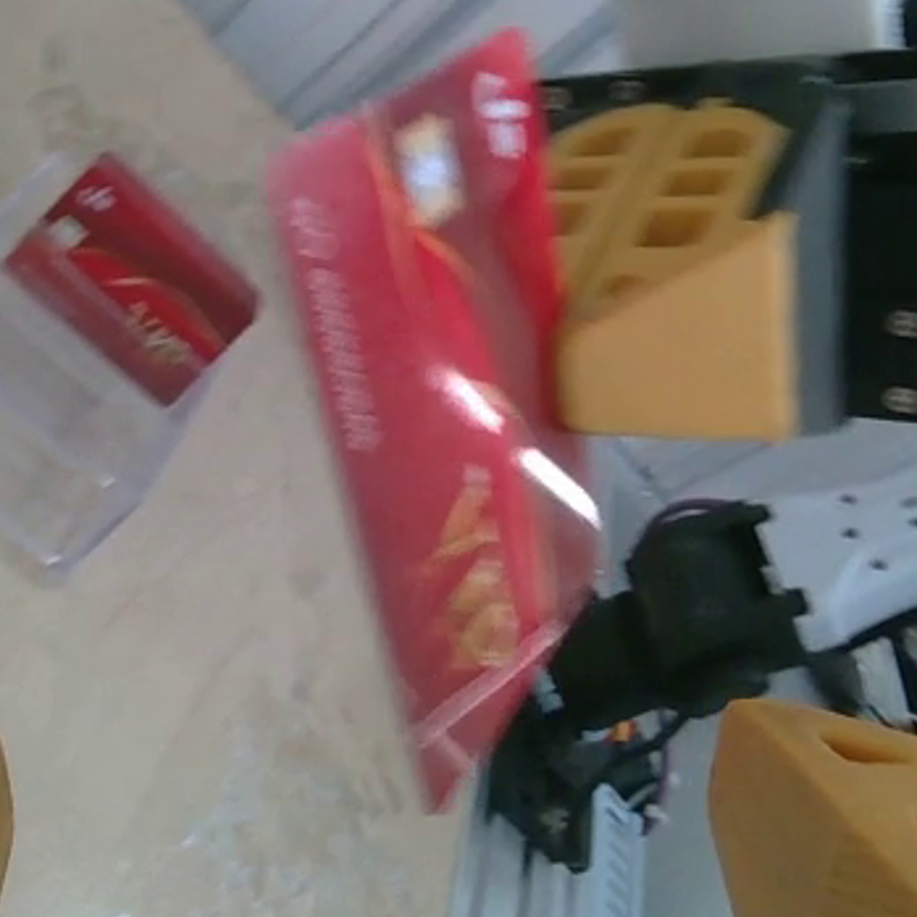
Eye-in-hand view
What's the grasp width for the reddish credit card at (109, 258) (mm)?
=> 60 millimetres
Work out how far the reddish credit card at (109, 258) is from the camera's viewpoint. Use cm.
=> 39.4 centimetres
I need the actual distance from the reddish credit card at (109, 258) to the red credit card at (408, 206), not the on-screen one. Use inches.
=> 12.0 inches
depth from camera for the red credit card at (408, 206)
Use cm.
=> 10.7 centimetres
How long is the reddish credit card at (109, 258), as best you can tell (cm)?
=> 8.5 centimetres
